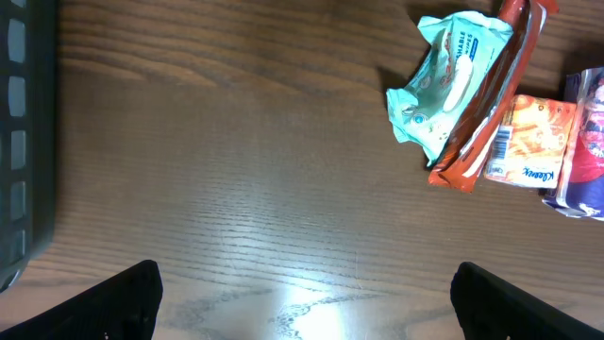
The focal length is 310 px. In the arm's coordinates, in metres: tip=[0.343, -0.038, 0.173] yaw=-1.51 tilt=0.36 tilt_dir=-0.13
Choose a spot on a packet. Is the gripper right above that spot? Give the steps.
Packet: pixel (531, 137)
Going straight down, the gripper lands at: (288, 187)
Gap right in the picture ≈ 0.199 m
Gap up in the picture ≈ 0.046 m
Picture right, in the arm's axes = (cos(yaw), sin(yaw)) = (cos(-1.51), sin(-1.51)) = (0.061, -0.998)
Picture up, in the arm's axes = (-sin(yaw), cos(yaw)) = (0.998, 0.061)
Move = gap right × picture right + gap up × picture up = 0.199 × (0.061, -0.998) + 0.046 × (0.998, 0.061) = (0.058, -0.196) m
Target = tip + move = (0.343, -0.038) + (0.058, -0.196) = (0.401, -0.234) m
Length of the move = √(0.058² + (-0.196)²) = 0.204 m
Lined up (within 0.02 m)? 0.204 ≥ 0.02, so no
